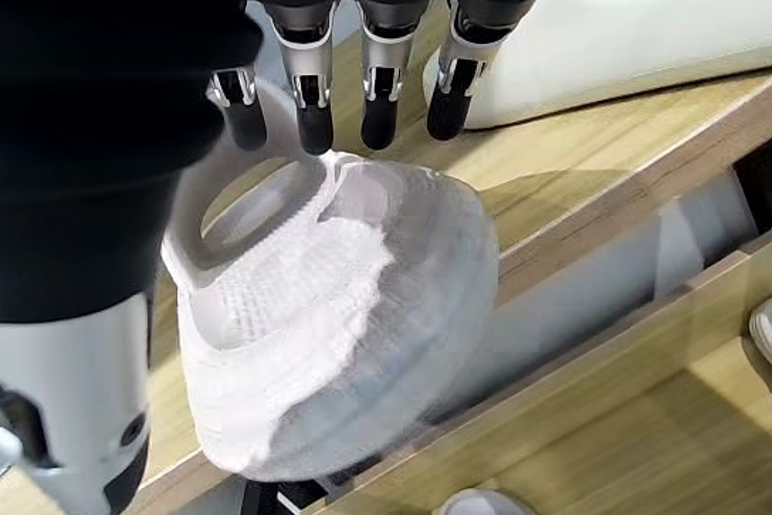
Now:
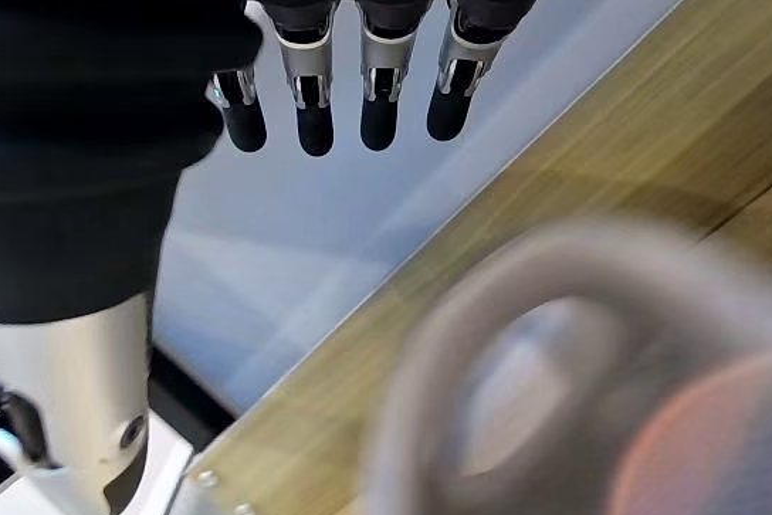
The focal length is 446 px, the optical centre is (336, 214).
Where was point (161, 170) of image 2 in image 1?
on the gripper
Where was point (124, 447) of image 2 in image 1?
on the gripper
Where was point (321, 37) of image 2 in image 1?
on the gripper
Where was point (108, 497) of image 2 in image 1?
on the gripper
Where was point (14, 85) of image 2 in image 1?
on the gripper
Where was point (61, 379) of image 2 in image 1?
moved
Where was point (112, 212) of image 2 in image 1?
on the gripper
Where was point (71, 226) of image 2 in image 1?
on the gripper
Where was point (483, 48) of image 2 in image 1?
on the gripper
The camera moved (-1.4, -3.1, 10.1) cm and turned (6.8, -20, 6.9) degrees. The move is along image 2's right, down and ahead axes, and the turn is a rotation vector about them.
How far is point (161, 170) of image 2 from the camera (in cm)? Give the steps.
Match in image 1: it moves with the camera, so can't triangulate
Depth: about 6.1 cm
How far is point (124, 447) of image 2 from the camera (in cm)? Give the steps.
Match in image 1: it moves with the camera, so can't triangulate
Depth: about 8.8 cm
